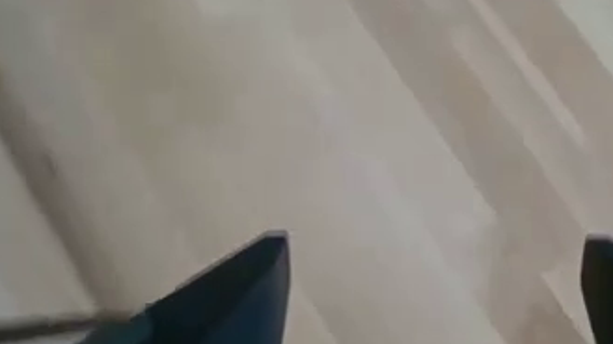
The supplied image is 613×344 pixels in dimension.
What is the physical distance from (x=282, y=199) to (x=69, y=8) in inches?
8.32

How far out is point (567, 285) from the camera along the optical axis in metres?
0.404

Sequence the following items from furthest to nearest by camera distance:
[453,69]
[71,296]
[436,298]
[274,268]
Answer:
1. [453,69]
2. [436,298]
3. [71,296]
4. [274,268]

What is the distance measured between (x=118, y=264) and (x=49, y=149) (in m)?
0.094

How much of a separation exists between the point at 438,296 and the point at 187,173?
19.3 centimetres

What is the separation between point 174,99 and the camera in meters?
0.441

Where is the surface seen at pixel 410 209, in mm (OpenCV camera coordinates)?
(74, 26, 419)

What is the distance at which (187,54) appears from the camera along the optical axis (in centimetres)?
44.8

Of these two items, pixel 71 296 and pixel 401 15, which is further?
pixel 401 15

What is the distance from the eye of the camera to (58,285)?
0.371 m

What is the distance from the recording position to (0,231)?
37.8 cm

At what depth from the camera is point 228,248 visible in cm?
41.7

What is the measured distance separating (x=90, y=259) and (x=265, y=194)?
0.122 m

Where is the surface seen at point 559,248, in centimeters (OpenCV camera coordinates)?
(18.1, 5.4, 41.0)

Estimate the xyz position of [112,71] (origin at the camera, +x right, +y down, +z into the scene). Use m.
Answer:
(-0.136, -0.072, 0.447)

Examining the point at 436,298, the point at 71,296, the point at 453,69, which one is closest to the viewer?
the point at 71,296

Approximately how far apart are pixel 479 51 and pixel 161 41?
9.30 inches

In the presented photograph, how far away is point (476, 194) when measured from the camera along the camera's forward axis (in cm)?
42.0

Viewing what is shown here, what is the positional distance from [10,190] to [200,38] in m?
0.162

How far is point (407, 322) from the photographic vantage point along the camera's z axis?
40.3 cm

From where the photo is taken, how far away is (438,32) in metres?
0.448

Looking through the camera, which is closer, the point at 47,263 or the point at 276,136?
the point at 47,263

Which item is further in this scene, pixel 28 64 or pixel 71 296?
pixel 28 64
